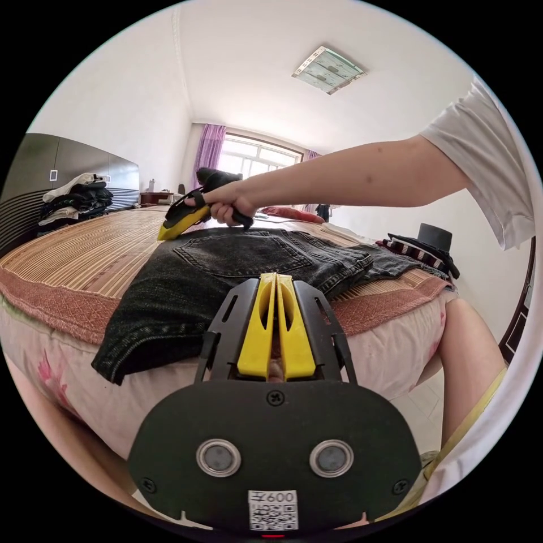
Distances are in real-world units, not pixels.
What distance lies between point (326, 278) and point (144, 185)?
4.447 metres

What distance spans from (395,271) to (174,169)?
6259 millimetres

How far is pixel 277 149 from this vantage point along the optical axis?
217.72 inches

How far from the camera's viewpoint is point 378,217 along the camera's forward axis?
12.985 ft

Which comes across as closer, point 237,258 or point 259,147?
point 237,258

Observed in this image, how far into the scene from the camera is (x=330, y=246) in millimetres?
508

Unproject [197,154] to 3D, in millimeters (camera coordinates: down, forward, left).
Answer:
(-4463, 4370, 2814)

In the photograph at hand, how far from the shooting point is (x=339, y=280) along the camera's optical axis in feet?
1.053

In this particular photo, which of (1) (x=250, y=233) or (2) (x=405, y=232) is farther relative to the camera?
(2) (x=405, y=232)

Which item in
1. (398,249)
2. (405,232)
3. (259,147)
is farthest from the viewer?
(259,147)

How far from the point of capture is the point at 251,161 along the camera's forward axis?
557.7 cm

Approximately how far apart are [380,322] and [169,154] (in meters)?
5.890

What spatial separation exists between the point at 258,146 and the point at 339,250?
721.3 cm

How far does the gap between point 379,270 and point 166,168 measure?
5598 millimetres

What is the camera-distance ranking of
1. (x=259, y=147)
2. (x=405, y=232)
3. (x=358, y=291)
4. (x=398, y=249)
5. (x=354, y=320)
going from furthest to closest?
(x=259, y=147) > (x=405, y=232) > (x=398, y=249) > (x=358, y=291) > (x=354, y=320)

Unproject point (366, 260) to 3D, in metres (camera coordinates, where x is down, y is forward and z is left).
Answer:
(-0.050, 0.424, -0.271)

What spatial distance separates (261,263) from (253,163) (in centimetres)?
715.4

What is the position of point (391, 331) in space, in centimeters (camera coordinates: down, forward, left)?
(11.5, 27.6, -24.9)

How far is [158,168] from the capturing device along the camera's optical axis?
9.748ft

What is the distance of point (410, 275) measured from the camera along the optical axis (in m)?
0.622

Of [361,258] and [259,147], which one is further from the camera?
[259,147]

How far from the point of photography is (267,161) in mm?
5756

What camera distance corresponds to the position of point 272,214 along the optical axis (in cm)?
263.5
